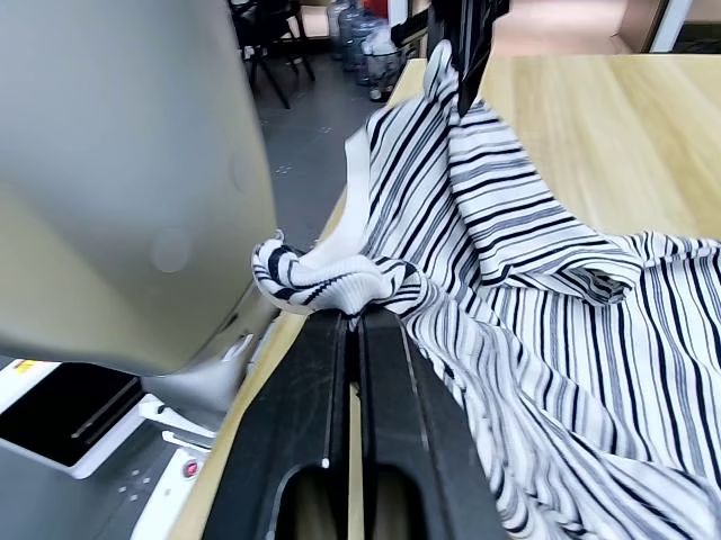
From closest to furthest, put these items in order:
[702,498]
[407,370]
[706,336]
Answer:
[407,370] → [702,498] → [706,336]

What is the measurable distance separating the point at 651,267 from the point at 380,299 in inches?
9.43

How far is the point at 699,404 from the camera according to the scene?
0.172 meters

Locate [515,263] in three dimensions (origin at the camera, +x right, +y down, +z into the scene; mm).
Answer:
(99, -16, 217)

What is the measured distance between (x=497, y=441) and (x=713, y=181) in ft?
1.148

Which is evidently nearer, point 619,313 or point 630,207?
point 619,313

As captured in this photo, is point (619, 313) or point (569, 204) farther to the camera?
point (569, 204)

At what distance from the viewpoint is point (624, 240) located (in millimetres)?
255

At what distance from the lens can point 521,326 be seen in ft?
0.702

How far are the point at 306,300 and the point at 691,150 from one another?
0.467 m

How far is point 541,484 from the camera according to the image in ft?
0.503

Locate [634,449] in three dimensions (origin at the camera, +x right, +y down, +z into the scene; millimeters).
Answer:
(133, 77, 164)

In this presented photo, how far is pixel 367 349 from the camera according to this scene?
71 mm

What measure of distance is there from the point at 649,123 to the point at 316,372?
520mm

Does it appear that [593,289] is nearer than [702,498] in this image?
No

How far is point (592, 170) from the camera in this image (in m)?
0.346

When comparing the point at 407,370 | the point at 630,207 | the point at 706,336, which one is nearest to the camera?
the point at 407,370

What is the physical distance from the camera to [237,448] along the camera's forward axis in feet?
0.185

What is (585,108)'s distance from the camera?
17.06 inches

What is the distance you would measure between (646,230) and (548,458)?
0.230 metres

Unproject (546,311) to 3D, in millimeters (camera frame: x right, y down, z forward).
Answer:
(119, 14, 218)

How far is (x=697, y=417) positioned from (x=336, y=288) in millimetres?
205

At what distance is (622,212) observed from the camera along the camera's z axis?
0.988 feet
